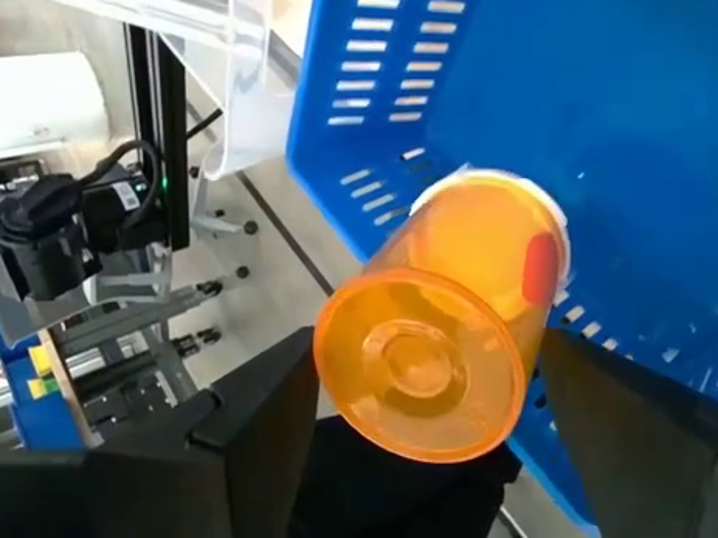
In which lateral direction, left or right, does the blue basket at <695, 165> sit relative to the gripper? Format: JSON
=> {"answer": "right"}
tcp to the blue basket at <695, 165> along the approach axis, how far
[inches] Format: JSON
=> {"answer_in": 1.4}
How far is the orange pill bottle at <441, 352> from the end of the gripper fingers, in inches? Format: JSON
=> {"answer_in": 0.6}
